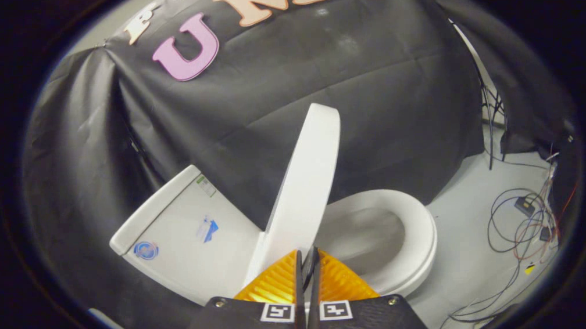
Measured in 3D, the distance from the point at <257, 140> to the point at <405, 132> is 53.1 centimetres.
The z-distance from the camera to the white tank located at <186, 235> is 34.3 centimetres.
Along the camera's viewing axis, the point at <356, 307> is 5.5 centimetres out.
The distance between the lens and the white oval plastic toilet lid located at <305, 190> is 13.3 centimetres.
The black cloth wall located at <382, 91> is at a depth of 53.0 centimetres.
